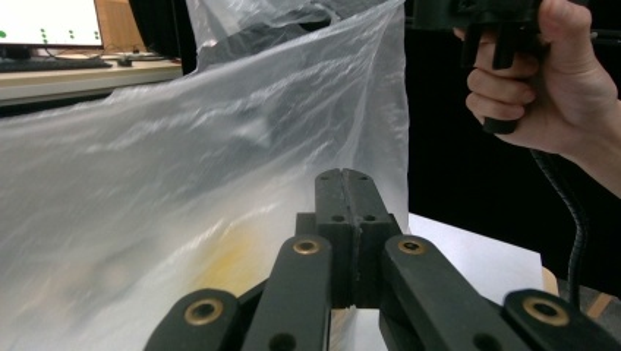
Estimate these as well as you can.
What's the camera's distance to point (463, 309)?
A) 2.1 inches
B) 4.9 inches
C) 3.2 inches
A
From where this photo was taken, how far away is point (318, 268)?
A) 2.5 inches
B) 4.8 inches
A
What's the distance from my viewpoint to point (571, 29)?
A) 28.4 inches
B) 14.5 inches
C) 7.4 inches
C
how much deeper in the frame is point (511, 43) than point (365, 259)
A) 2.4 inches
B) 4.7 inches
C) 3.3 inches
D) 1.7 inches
B
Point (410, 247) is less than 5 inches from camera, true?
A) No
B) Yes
B
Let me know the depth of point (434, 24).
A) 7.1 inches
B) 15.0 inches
A
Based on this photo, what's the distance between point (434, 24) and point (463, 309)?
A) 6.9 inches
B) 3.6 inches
A
